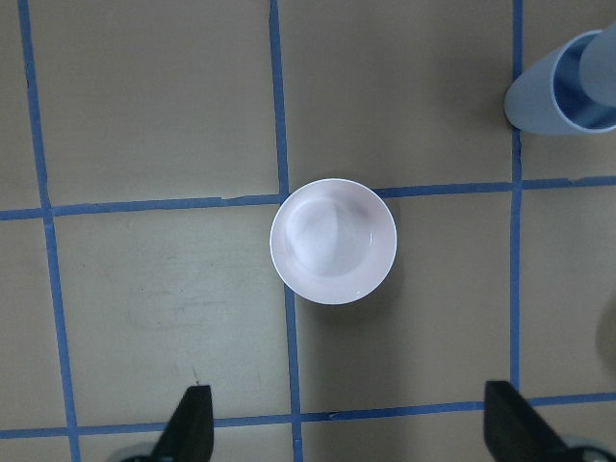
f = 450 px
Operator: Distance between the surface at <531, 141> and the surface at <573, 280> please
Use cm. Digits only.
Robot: 15.6
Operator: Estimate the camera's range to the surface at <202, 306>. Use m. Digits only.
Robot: 0.468
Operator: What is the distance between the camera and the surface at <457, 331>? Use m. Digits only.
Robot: 0.479
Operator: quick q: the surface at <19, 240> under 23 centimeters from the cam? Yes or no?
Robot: No.
